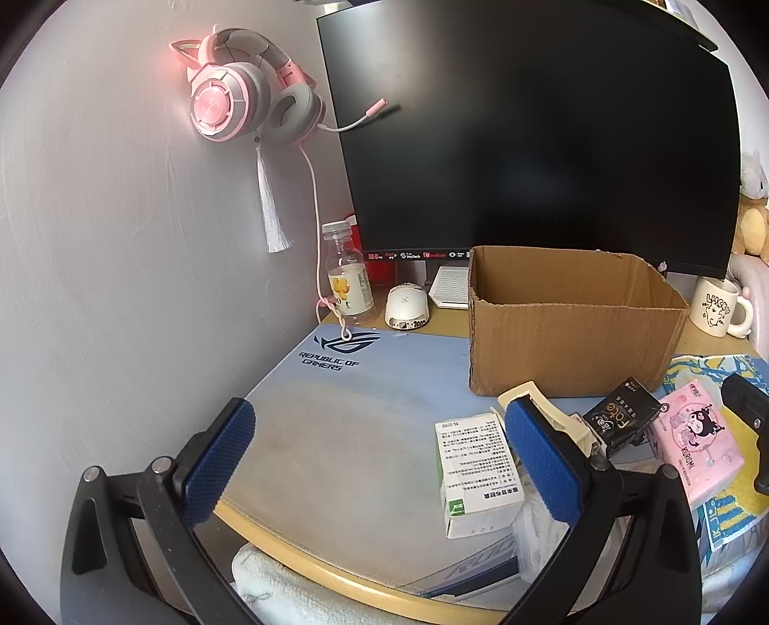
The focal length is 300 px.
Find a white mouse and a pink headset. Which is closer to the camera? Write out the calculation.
White mouse: pixel (406, 306), depth ~ 41.2 cm
Pink headset: pixel (241, 92), depth ~ 20.9 cm
Depths: 20.9 < 41.2
Closer to the camera: pink headset
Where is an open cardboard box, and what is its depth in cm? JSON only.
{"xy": [572, 322], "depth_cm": 20.0}
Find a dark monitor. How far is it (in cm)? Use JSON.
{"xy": [529, 135], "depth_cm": 25.7}
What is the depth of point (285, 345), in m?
0.440
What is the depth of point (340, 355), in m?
0.376
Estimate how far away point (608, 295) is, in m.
0.313
